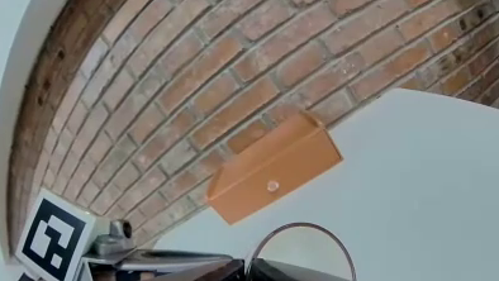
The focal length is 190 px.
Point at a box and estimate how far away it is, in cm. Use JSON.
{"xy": [295, 152], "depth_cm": 29.4}
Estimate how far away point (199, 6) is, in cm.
32.6
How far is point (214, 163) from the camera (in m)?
0.477
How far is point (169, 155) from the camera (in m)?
0.479
